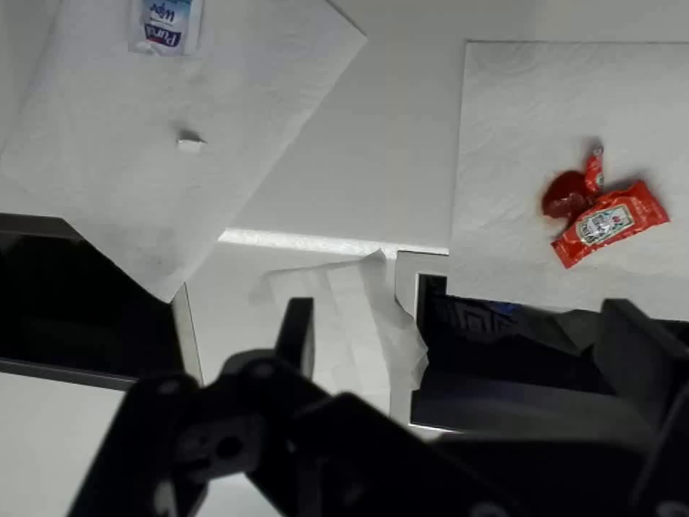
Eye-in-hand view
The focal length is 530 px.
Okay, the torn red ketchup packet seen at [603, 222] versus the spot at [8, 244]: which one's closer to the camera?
The torn red ketchup packet seen at [603, 222]
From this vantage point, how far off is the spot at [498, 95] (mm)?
Roughly 330 millimetres
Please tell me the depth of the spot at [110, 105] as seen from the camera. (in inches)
Roughly 15.7 inches
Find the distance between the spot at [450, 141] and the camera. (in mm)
Roughly 350 millimetres
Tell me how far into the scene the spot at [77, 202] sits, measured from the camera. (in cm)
Roughly 44.6 centimetres
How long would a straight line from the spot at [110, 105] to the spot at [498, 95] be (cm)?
Roughly 28.1 centimetres
